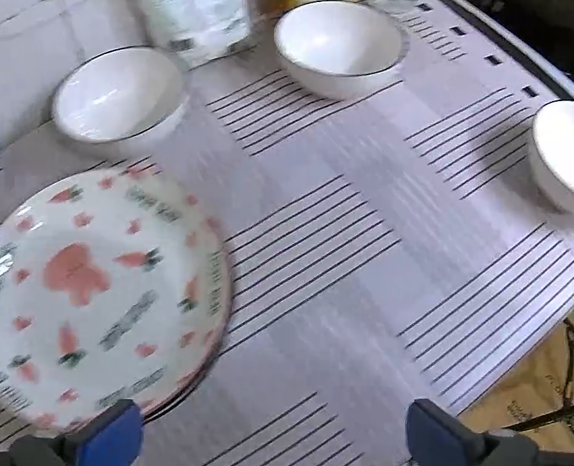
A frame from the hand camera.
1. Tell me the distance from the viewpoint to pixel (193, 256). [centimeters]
32.9 centimeters from the camera.
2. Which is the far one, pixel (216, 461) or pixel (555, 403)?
That's pixel (555, 403).
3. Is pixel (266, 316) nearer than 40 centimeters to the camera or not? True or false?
True
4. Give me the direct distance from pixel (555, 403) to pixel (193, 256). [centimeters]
The distance is about 97.0 centimeters.
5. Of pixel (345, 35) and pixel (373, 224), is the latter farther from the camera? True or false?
False
